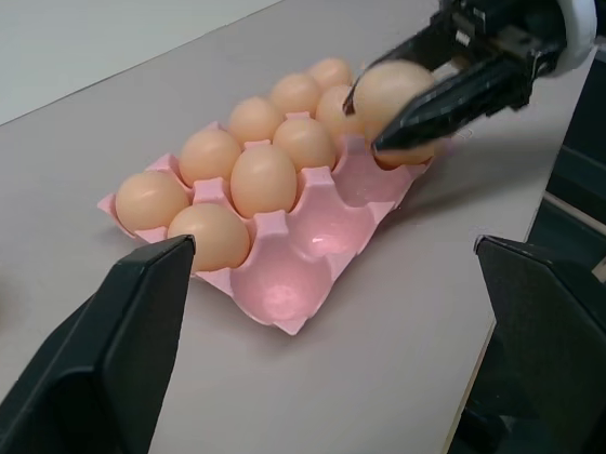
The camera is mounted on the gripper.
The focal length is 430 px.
1. Point (x=364, y=119) is how far from the camera?
(1) 24 cm
(2) 37 cm
(3) 16 cm
(4) 10 cm
(1)
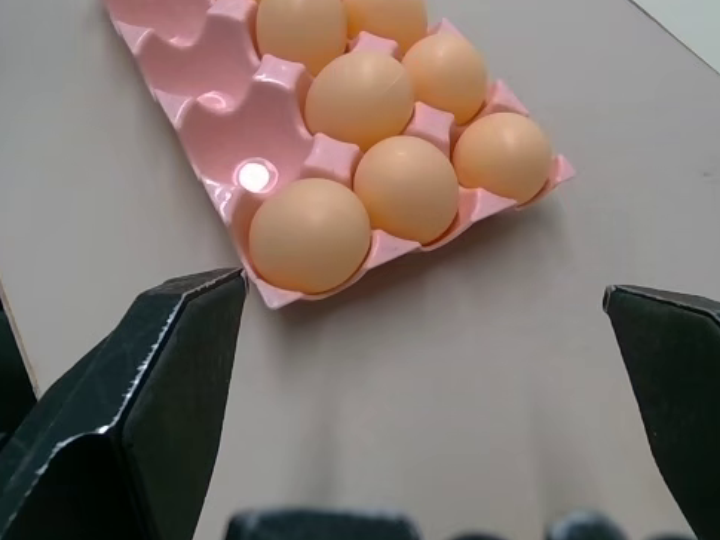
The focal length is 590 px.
2. Point (x=195, y=67) is how far from the camera?
(1) 38 cm
(2) 25 cm
(2)
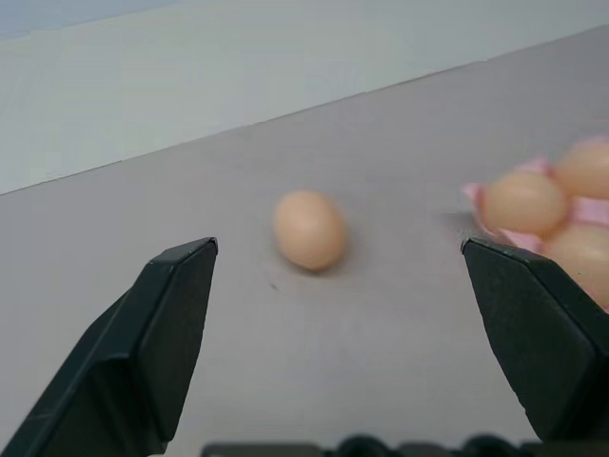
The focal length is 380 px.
3. Point (x=294, y=24) is how far from the camera?
(1) 67 cm
(2) 43 cm
(2)
